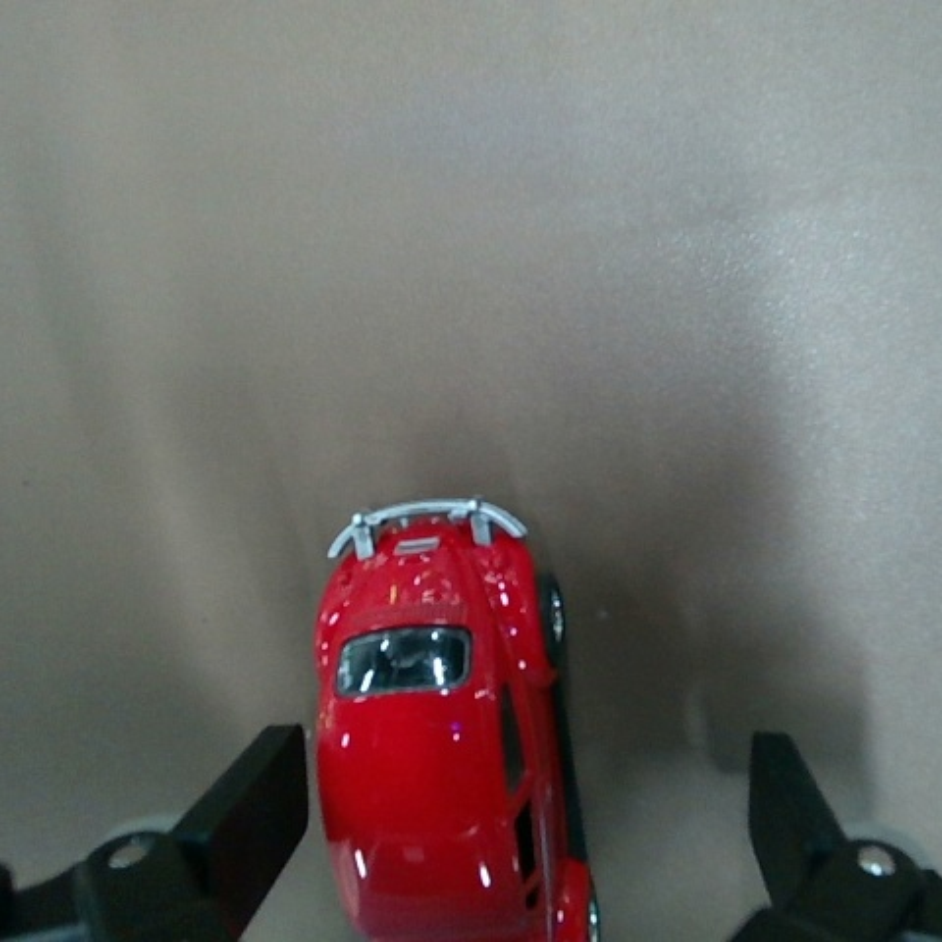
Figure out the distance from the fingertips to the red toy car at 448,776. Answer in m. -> roughly 0.05 meters
